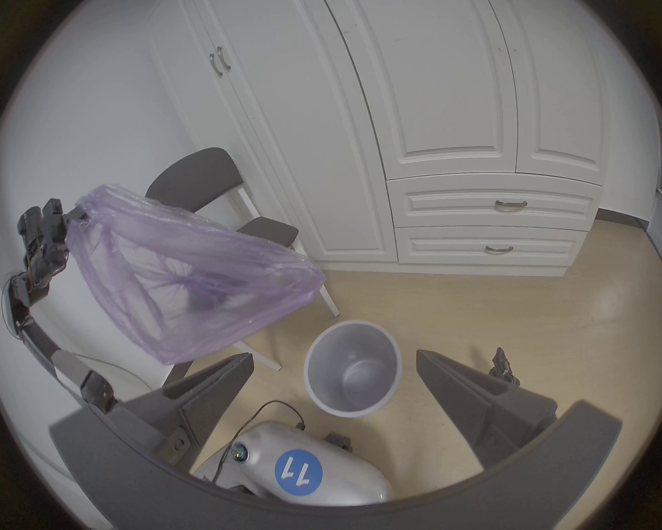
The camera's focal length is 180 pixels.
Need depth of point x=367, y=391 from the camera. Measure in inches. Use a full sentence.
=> The distance from the camera to point x=367, y=391 is 19.7 inches.
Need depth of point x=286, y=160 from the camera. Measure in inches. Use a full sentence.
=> The distance from the camera to point x=286, y=160 is 22.9 inches.
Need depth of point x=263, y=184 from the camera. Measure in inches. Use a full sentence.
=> The distance from the camera to point x=263, y=184 is 27.4 inches.
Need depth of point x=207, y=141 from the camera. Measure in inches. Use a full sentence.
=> The distance from the camera to point x=207, y=141 is 23.7 inches.
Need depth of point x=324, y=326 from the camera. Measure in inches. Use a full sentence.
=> The distance from the camera to point x=324, y=326 is 29.4 inches.
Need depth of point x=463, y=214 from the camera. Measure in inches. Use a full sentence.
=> The distance from the camera to point x=463, y=214 is 19.2 inches.
